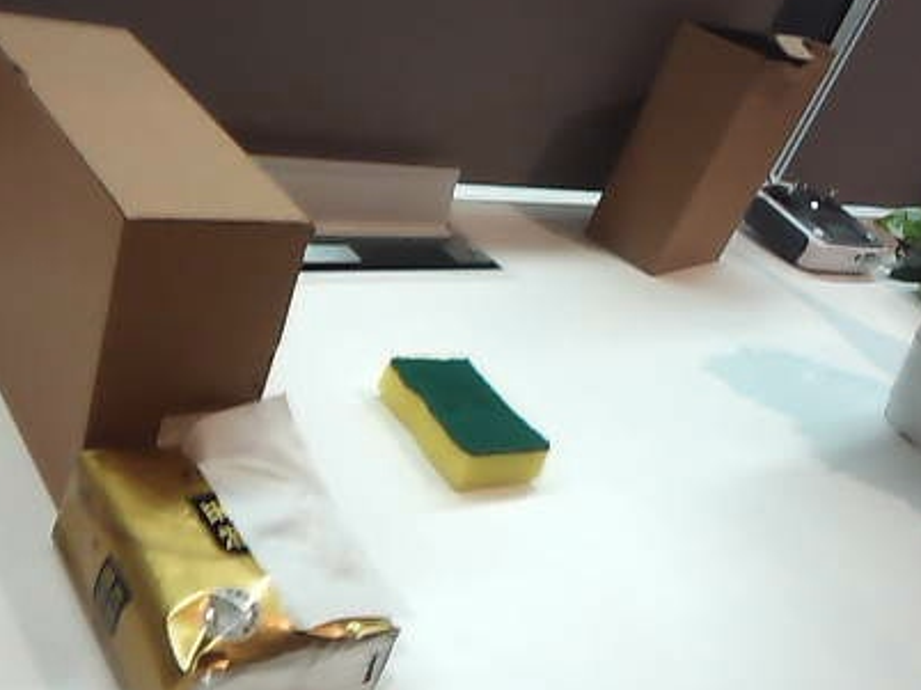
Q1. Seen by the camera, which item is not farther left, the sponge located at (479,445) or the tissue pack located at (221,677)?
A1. the sponge

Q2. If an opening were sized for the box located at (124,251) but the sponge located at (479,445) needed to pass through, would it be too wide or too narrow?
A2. too wide

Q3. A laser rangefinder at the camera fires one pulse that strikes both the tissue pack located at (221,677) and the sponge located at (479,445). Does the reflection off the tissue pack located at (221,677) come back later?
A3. no

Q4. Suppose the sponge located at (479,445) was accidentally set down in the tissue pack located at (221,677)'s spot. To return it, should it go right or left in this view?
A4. right

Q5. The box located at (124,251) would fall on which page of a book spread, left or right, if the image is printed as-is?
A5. left

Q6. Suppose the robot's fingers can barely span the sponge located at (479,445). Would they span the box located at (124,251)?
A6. no

